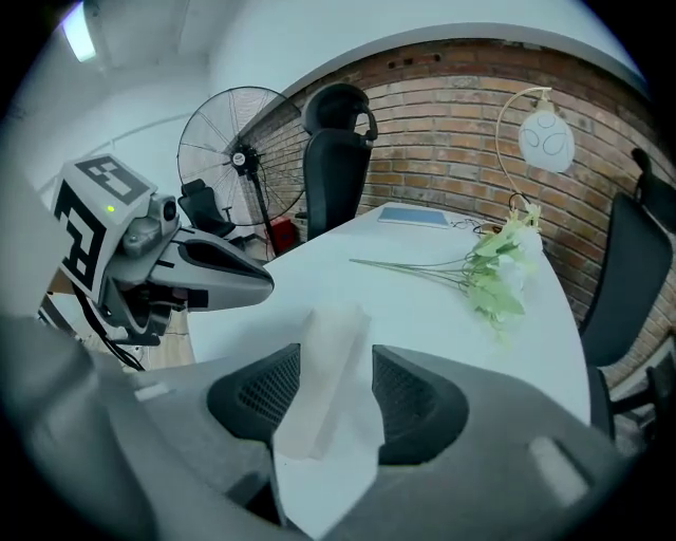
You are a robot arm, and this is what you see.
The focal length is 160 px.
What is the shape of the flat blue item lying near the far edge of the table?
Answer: A flat rectangle
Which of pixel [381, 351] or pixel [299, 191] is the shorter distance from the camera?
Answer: Pixel [381, 351]
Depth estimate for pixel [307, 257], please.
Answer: 351 millimeters
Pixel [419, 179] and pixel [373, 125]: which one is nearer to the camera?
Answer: Pixel [373, 125]
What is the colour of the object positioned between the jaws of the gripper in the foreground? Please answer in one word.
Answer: White
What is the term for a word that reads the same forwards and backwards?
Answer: A word that reads the same forwards and backwards is called a palindrome.
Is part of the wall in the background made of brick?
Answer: Yes, part of the wall in the background is made of brick.
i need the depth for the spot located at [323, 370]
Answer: 157 millimeters
